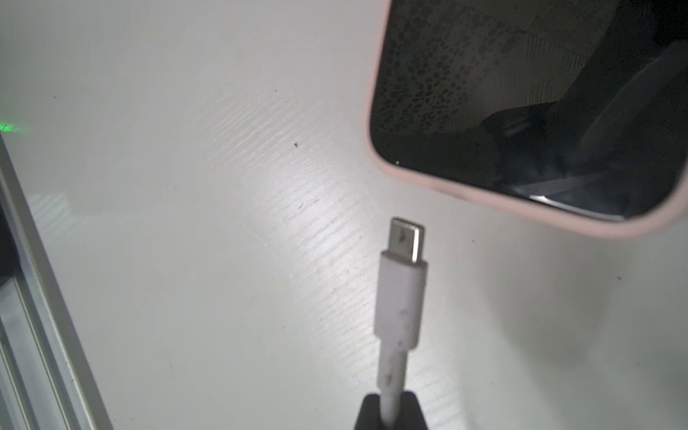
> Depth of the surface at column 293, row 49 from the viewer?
17.3 cm
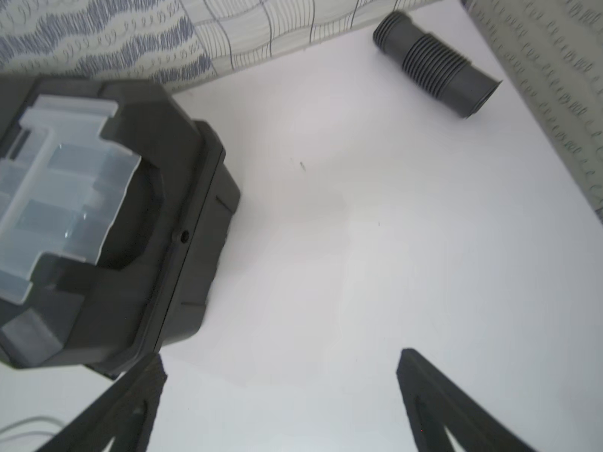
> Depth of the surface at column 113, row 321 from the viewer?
16.4 cm
